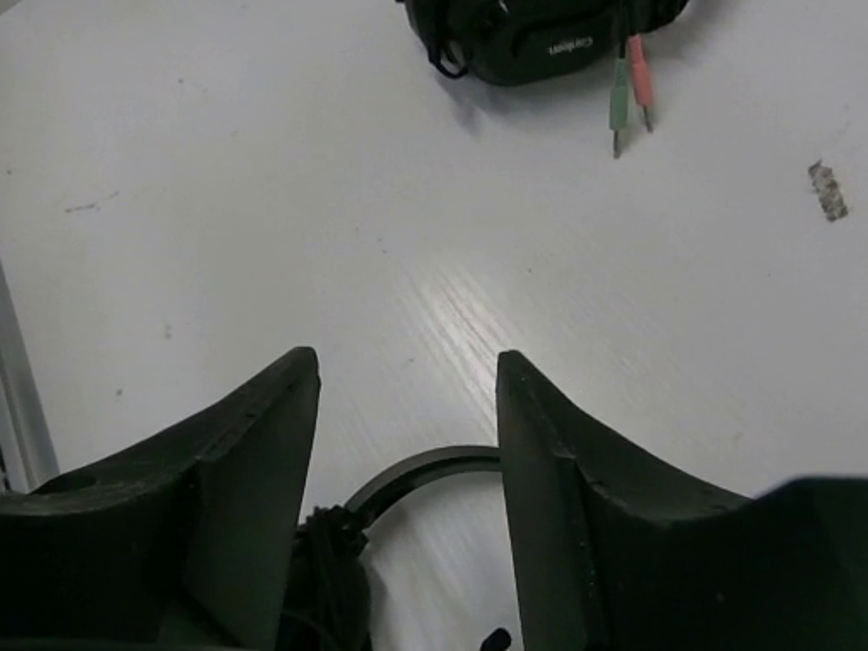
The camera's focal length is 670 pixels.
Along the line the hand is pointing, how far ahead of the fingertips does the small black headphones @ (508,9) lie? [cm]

about 22 cm

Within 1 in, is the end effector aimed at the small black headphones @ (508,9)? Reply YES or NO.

NO

